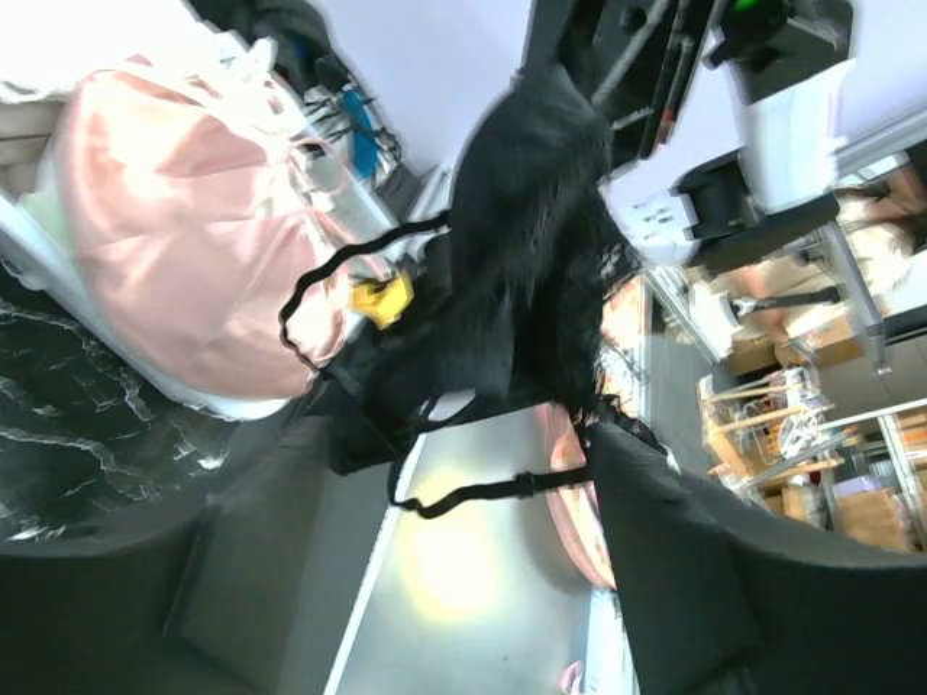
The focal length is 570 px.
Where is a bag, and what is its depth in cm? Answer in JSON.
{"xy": [197, 228], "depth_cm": 32.4}
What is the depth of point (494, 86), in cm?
74.0
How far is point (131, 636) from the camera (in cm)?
6.4
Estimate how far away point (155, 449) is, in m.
0.41
